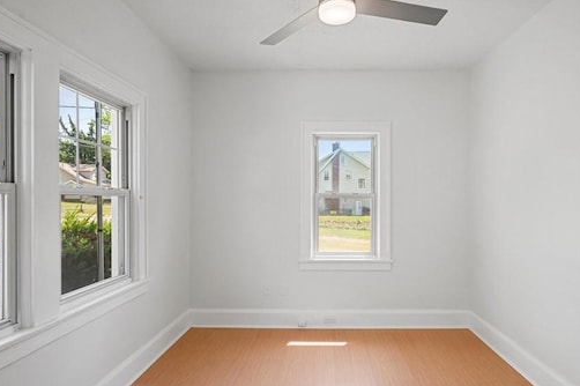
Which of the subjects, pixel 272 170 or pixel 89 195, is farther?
pixel 272 170

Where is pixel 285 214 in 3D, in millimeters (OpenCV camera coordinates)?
(-35, 234, 4233)

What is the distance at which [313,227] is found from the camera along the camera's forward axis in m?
4.29

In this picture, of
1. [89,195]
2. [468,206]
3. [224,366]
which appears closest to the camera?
[89,195]

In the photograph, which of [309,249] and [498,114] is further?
[309,249]

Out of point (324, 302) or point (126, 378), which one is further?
point (324, 302)

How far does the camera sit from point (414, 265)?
4109 millimetres

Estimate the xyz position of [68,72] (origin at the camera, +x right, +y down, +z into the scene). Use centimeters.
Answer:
(-124, -68, 234)

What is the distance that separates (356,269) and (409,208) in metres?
0.87

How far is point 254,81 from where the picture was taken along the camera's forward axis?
14.1 ft

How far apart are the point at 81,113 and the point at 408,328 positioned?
351 cm

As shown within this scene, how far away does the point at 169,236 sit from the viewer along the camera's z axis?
147 inches

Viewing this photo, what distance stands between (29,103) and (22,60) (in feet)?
0.67

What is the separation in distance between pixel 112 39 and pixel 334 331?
321 cm

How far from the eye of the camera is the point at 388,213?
4146 mm

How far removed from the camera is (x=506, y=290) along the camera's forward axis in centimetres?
326

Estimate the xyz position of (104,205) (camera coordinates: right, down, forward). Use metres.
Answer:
(-1.30, 0.09, 2.88)

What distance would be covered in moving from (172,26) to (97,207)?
1.55 metres

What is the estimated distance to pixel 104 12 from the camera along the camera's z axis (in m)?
2.68

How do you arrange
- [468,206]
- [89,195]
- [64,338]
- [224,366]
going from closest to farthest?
[64,338]
[89,195]
[224,366]
[468,206]

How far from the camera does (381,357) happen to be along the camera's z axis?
10.8ft

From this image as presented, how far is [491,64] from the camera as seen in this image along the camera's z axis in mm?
3577

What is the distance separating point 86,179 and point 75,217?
265mm
